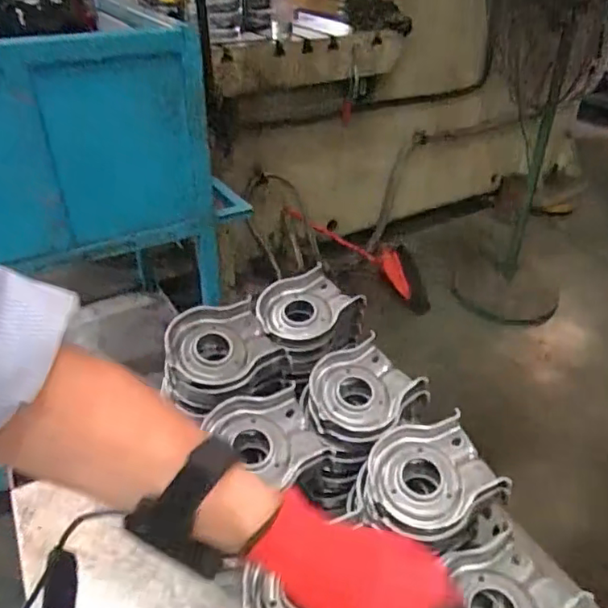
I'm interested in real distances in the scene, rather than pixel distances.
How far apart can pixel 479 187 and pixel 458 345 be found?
823mm

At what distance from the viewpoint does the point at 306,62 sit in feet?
5.923

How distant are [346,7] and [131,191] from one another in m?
1.413

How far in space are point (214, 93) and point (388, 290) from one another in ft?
3.437

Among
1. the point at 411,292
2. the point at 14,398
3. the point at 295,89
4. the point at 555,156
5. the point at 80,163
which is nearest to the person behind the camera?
the point at 14,398

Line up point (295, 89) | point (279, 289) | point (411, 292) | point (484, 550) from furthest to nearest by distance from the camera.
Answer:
1. point (411, 292)
2. point (295, 89)
3. point (279, 289)
4. point (484, 550)

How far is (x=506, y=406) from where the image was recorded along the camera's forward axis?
2.038 meters

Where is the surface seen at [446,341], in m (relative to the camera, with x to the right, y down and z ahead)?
(0.569, 0.151, 2.217)

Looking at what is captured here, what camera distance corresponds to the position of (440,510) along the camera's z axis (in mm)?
532

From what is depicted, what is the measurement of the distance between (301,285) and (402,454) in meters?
0.266

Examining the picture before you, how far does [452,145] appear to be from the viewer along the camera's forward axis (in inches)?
94.88

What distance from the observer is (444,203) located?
2.576 metres

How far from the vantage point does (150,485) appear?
0.325 metres

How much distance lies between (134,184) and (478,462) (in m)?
0.911

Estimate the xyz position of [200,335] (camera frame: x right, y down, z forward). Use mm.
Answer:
(-118, 36, 637)

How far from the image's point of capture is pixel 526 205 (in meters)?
2.481

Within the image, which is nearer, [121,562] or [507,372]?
[121,562]

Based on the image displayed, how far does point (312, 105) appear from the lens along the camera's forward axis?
1837mm

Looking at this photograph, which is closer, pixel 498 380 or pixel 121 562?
pixel 121 562

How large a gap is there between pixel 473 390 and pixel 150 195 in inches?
57.04

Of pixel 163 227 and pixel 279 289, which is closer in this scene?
pixel 279 289

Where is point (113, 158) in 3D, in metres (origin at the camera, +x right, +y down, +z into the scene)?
(-0.390, -0.299, 1.146)

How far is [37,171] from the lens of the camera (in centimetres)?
111.0
